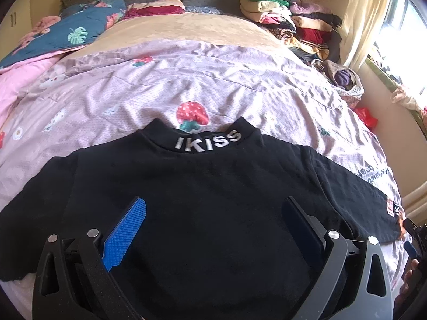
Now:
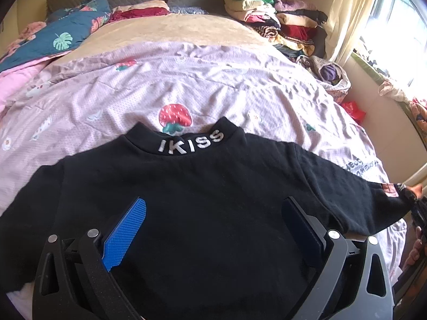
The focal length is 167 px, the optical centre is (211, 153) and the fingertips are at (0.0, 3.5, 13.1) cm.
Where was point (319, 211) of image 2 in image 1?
[331, 216]
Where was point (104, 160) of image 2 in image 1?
[119, 154]
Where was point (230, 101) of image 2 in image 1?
[248, 102]
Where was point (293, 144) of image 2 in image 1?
[308, 147]
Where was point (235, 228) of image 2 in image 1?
[249, 228]
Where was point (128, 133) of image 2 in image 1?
[145, 129]
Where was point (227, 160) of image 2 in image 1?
[244, 160]
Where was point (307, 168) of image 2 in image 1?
[321, 172]
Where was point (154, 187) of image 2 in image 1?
[172, 184]
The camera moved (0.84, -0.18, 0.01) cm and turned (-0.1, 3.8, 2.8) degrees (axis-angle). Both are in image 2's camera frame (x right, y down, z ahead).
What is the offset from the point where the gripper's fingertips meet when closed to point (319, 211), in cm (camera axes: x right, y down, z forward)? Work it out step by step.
In image 1: (331, 216)
Lens distortion: too large to triangulate
Estimated depth ≈ 18.5 cm
Right of the camera ≈ 14.9 cm
Down from the camera ≈ 8.1 cm
Offset = (right, down, depth) − fingertips = (14.9, 8.1, 18.5) − (0.0, 3.5, 13.1) = (14.9, 4.6, 5.4) cm
Would closing now pinch that exact spot? no
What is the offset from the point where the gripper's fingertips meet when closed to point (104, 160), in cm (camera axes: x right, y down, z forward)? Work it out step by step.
In image 1: (119, 154)
Lens distortion: too large to triangulate
Estimated depth ≈ 18.4 cm
Right of the camera ≈ -14.0 cm
Down from the camera ≈ 0.8 cm
Offset = (right, down, depth) − fingertips = (-14.0, 0.8, 18.4) − (0.0, 3.5, 13.1) = (-14.0, -2.7, 5.3) cm
Would closing now pinch that exact spot? no
